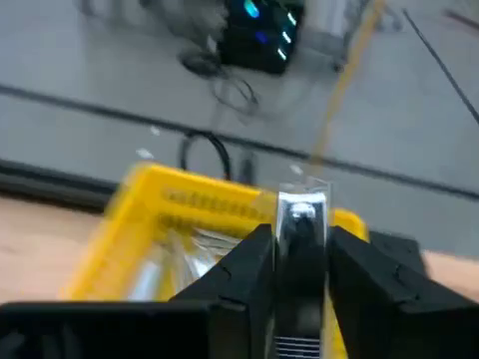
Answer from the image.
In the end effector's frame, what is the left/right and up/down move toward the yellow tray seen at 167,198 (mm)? left: 73 / down: 26
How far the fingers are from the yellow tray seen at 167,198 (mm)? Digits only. 120
